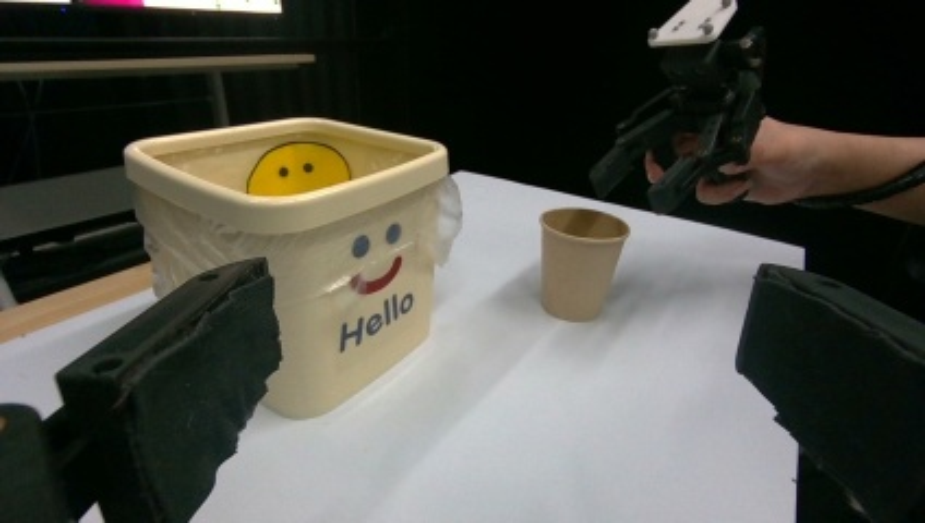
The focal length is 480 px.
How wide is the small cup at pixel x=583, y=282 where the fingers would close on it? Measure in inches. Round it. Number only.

2

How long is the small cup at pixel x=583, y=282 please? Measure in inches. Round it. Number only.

4

